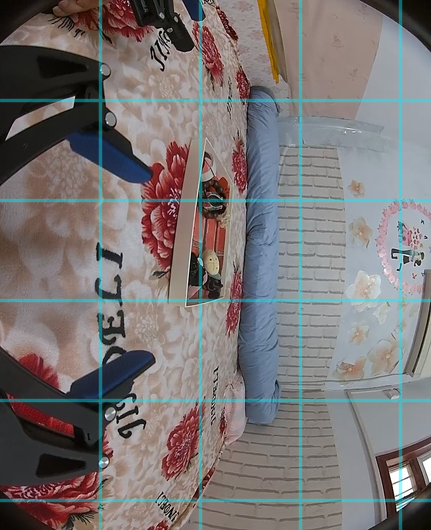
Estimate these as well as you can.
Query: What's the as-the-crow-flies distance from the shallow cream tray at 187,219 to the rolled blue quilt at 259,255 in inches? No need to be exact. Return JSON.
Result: {"result_in": 25}
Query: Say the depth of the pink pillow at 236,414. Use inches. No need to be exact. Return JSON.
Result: {"result_in": 32}
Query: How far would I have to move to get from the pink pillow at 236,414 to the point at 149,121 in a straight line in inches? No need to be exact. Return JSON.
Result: {"result_in": 44}
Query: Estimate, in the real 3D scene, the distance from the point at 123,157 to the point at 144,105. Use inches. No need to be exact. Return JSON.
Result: {"result_in": 9}
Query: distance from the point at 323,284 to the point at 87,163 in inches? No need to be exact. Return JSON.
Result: {"result_in": 54}
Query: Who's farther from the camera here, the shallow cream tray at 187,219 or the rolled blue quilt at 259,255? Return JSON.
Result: {"result": "rolled blue quilt"}
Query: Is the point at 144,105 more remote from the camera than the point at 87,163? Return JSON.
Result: {"result": true}
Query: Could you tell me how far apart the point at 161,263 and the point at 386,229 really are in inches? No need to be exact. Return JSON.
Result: {"result_in": 60}
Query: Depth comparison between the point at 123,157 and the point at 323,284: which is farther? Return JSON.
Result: {"result": "point at 323,284"}
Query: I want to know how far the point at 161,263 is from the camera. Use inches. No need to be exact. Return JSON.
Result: {"result_in": 13}
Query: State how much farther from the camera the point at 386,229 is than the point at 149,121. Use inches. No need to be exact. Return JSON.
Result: {"result_in": 32}
